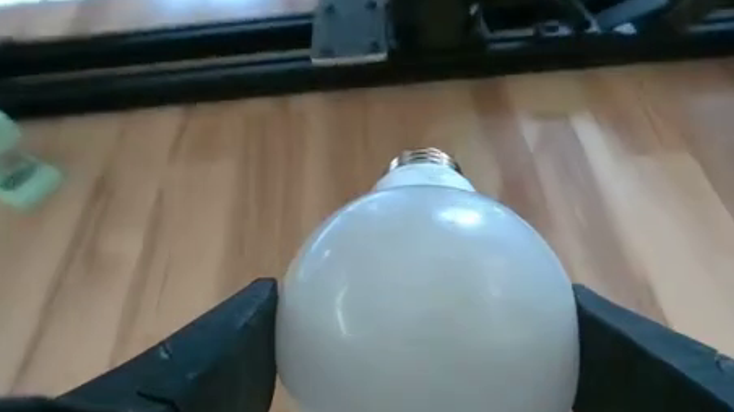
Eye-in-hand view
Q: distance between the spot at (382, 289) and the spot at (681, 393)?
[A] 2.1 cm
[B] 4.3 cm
B
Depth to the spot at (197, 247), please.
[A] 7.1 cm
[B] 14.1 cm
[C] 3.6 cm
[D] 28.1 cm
D
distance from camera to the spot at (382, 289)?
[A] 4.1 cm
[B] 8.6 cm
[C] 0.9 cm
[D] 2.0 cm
B
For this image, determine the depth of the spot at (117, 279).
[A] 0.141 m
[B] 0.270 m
B
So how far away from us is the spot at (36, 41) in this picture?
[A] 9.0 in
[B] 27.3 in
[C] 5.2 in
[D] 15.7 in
D
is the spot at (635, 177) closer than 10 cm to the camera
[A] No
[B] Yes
A
